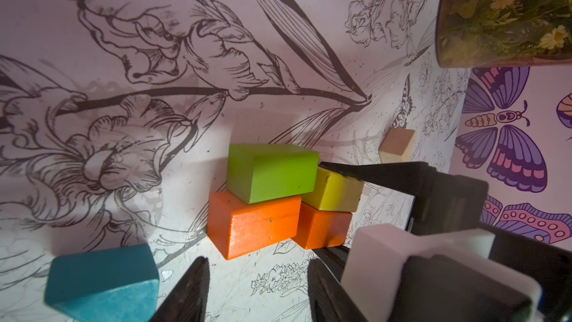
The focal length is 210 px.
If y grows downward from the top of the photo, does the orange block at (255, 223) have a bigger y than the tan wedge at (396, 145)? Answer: Yes.
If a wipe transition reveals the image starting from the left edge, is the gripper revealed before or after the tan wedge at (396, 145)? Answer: Before.
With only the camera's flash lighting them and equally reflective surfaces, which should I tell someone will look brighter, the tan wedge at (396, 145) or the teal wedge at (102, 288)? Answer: The teal wedge.
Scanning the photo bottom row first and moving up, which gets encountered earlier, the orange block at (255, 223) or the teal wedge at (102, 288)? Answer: The teal wedge.
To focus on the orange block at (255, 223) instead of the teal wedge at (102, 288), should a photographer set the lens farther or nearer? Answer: Farther.
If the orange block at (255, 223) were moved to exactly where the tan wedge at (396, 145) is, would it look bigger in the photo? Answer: No.
